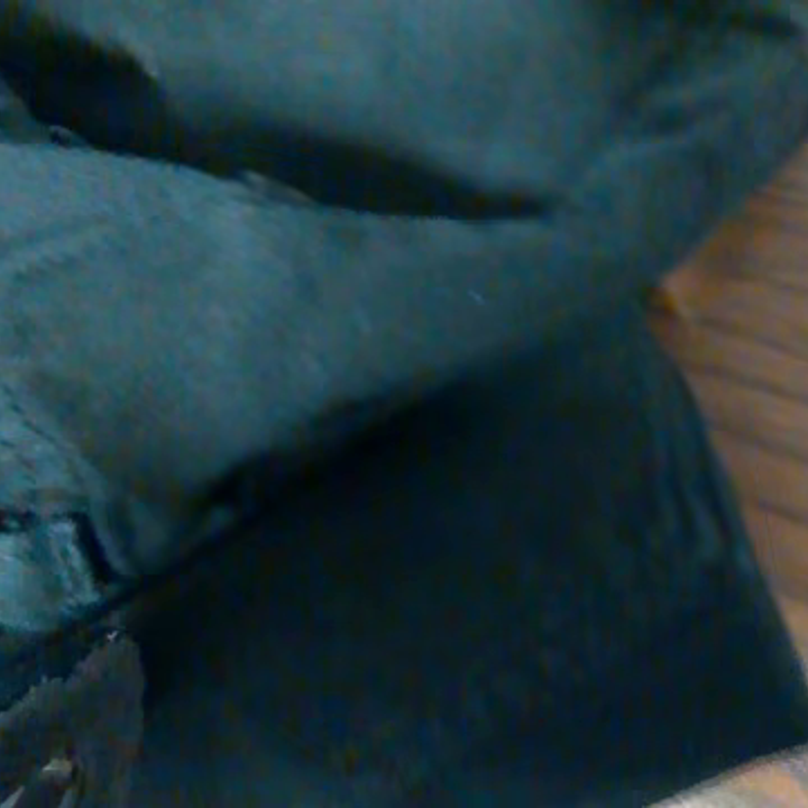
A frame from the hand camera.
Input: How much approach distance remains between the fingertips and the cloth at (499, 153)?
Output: 8.5 centimetres
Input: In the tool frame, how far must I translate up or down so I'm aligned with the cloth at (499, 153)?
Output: up 5.3 centimetres
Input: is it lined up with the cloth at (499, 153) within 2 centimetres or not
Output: nope
